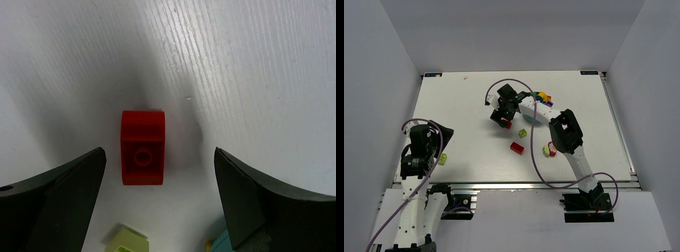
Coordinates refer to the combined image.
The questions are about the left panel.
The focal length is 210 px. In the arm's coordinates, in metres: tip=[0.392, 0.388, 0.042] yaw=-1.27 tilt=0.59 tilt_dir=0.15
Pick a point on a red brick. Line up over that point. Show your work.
Red brick: pixel (143, 148)
Spot straight below the gripper: (159, 151)
Error right in the picture ≈ -0.012 m
Error up in the picture ≈ 0.003 m
Picture right, in the arm's axes = (cos(yaw), sin(yaw)) = (cos(-1.27), sin(-1.27)) = (0.296, -0.955)
Picture up, in the arm's axes = (-sin(yaw), cos(yaw)) = (0.955, 0.296)
Move = error right × picture right + error up × picture up = -0.012 × (0.296, -0.955) + 0.003 × (0.955, 0.296) = (-0.001, 0.012) m
New position = tip + move = (0.392, 0.388) + (-0.001, 0.012) = (0.391, 0.400) m
Distance to move = √((-0.001)² + 0.012²) = 0.012 m
Already lined up (within 0.02 m)? 0.012 < 0.02, so yes
